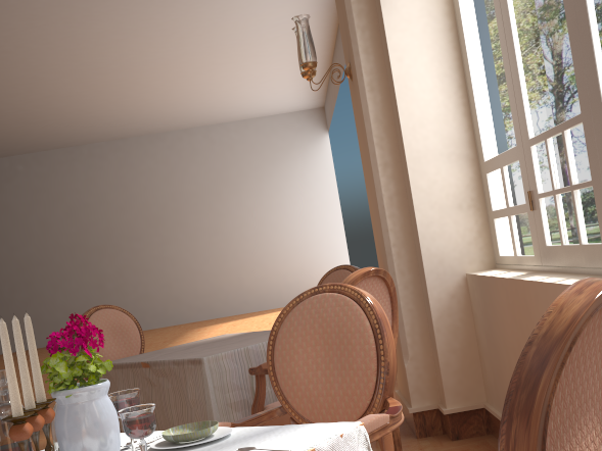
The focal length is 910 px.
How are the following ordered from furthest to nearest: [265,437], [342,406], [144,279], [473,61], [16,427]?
[144,279] → [473,61] → [342,406] → [265,437] → [16,427]

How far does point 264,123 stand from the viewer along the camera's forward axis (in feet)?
62.5

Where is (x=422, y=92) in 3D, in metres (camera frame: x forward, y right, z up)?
(4.41, 0.59, 0.65)

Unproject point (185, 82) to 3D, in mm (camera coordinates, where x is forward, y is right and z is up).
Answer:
(14457, -1807, 2249)

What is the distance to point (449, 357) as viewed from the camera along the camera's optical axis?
4371mm

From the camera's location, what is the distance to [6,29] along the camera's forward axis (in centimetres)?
1023

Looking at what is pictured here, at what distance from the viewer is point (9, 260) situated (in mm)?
18952

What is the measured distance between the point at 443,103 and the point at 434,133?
0.49 feet

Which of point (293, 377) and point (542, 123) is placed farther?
point (542, 123)

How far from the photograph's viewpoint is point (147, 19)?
1071 centimetres

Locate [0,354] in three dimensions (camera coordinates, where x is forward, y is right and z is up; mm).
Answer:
(18879, -6189, -2674)

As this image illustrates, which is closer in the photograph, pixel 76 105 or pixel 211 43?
pixel 211 43

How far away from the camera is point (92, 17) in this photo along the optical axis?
10.3 metres

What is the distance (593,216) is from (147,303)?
16.7 metres

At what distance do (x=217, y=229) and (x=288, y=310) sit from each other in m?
16.6

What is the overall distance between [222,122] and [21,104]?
5.51 metres

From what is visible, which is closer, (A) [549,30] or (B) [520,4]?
(A) [549,30]

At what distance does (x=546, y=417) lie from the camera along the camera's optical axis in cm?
102

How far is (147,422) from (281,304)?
17.5 m

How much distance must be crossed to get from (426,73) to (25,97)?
10.5 m

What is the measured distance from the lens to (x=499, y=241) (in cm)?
426

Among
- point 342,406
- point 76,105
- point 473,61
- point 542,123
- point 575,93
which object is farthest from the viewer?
point 76,105

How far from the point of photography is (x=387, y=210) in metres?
4.58
